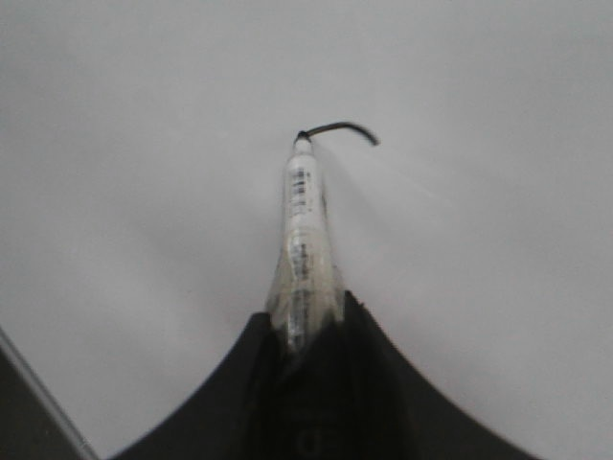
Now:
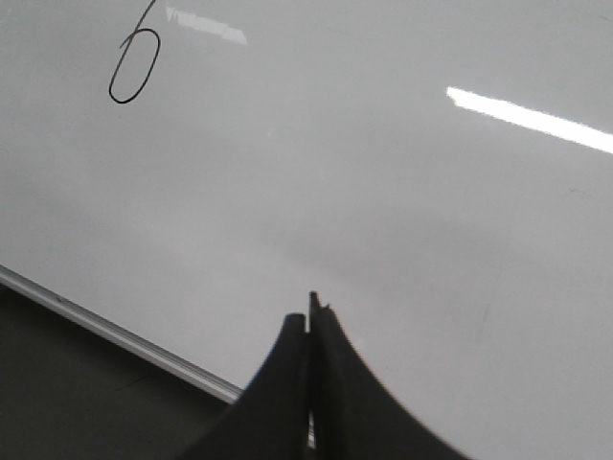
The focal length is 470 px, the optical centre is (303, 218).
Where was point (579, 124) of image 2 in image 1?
out of view
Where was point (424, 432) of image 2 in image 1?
on the gripper
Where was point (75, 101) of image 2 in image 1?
[124, 231]
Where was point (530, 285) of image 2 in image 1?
out of view
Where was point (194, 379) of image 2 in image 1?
out of view
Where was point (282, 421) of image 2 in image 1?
on the gripper
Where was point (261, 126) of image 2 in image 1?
hidden
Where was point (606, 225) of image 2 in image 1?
out of view
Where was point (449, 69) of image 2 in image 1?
out of view
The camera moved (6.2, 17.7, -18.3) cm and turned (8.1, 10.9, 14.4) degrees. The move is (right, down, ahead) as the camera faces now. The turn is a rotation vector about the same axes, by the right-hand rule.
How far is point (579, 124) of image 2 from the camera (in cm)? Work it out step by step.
In image 1: out of view, so can't triangulate
Depth ≈ 29.2 cm
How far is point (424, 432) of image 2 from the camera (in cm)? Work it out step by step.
In image 1: it moves with the camera, so can't triangulate
Depth ≈ 6.7 cm
